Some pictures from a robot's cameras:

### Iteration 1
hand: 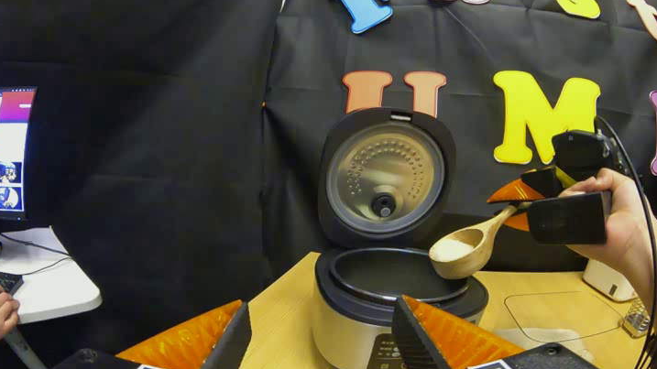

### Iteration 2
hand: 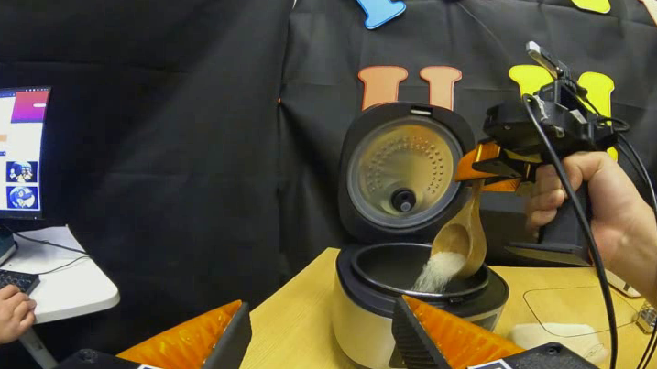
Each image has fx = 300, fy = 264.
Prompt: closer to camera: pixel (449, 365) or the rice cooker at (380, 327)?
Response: pixel (449, 365)

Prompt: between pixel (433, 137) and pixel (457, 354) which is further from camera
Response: pixel (433, 137)

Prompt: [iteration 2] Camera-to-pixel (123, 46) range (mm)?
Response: 554

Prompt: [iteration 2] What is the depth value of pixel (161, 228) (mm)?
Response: 722

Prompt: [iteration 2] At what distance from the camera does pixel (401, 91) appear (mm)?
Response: 809

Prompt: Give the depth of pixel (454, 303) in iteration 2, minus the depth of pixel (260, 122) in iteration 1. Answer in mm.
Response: -668

